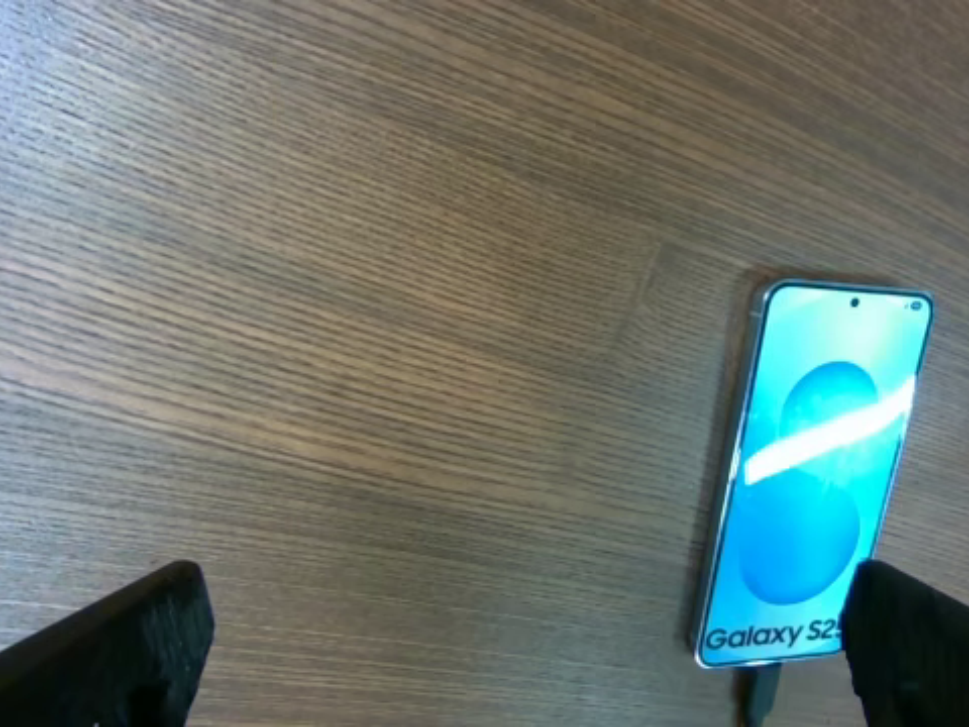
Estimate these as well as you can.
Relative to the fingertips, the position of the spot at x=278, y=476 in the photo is higher.
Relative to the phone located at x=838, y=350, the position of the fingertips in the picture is lower.
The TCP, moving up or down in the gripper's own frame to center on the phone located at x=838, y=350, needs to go 0.021 metres down.
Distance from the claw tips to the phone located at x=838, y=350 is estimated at 0.170 metres.
